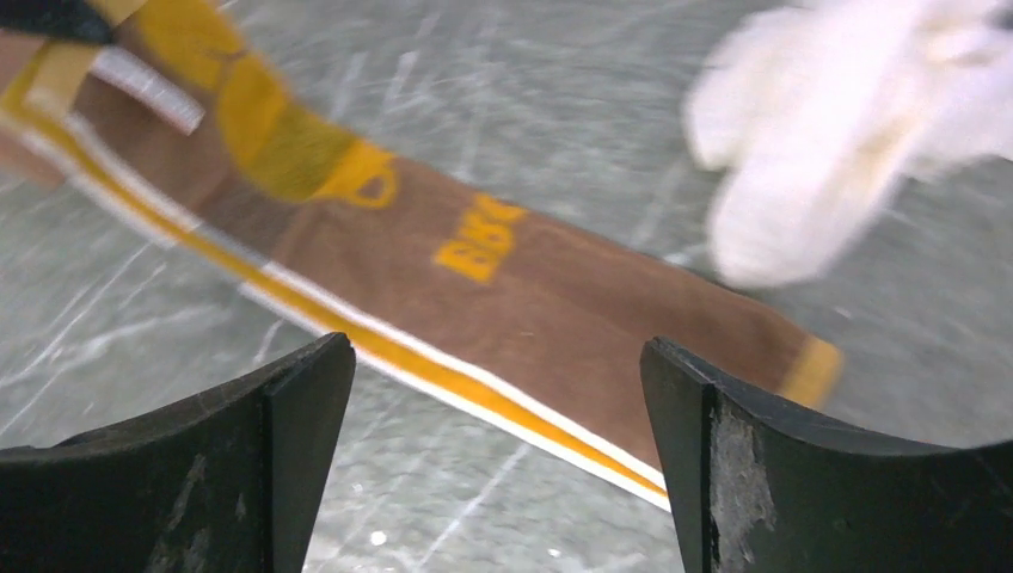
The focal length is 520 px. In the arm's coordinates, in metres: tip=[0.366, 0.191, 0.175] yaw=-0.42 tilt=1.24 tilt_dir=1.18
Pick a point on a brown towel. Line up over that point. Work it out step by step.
Brown towel: at (490, 303)
Spot straight below the gripper: (531, 418)
Gap right in the picture ~ -0.024 m
Gap up in the picture ~ 0.069 m
Picture right, in the arm's axes = (cos(yaw), sin(yaw)) = (cos(-0.42), sin(-0.42)) = (0.913, -0.408)
Picture up, in the arm's axes = (-sin(yaw), cos(yaw)) = (0.408, 0.913)
Move = gap right * picture right + gap up * picture up = -0.024 * (0.913, -0.408) + 0.069 * (0.408, 0.913) = (0.006, 0.073) m
Target = tip + move = (0.366, 0.191) + (0.006, 0.073) = (0.372, 0.264) m
Length of the move = sqrt(0.006**2 + 0.073**2) = 0.073 m
Lined up to begin with (within 0.02 m)? 0.073 >= 0.02, so no
